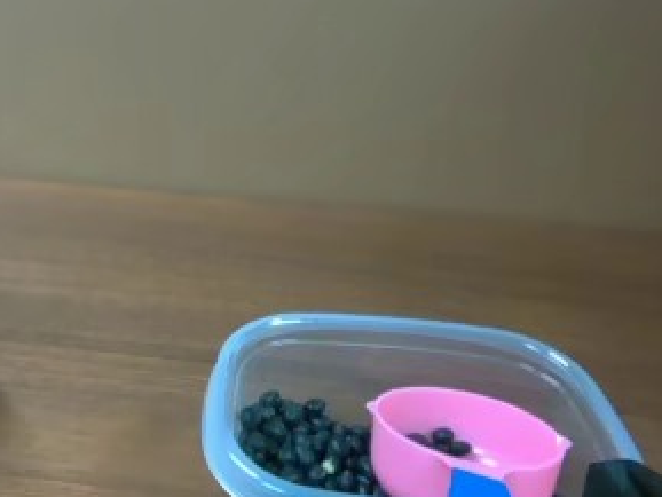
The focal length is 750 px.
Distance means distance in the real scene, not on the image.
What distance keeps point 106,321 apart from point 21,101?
246mm

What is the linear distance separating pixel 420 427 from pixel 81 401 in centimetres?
17.2

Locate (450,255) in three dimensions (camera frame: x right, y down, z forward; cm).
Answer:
(8.8, 0.5, 58.1)

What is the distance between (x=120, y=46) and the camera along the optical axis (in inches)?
22.33

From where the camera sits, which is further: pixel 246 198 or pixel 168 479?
pixel 246 198

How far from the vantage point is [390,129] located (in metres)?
0.617

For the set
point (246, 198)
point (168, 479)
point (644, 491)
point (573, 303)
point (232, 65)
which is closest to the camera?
point (644, 491)

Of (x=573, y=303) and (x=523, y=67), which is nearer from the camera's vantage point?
(x=573, y=303)

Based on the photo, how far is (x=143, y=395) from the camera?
0.387 metres

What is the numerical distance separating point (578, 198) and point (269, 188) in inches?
10.34

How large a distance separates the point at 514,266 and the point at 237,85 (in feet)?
0.840

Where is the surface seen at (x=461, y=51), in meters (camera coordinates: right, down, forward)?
(0.100, -0.155, 0.593)

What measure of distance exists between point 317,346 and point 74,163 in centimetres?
36.1

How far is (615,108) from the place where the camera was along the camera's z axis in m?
0.625

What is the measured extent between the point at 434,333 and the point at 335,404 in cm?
5.6

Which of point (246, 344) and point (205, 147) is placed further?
point (205, 147)

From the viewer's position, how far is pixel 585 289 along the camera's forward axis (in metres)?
0.562

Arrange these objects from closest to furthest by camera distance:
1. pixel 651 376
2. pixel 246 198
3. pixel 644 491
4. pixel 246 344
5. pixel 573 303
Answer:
pixel 644 491
pixel 246 344
pixel 651 376
pixel 573 303
pixel 246 198

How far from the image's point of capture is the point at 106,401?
37.7cm

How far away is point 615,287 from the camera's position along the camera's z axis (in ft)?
1.875

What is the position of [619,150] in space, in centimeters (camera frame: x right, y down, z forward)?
(23.4, -8.2, 64.2)

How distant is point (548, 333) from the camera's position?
19.77 inches

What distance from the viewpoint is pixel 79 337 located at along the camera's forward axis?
0.421m
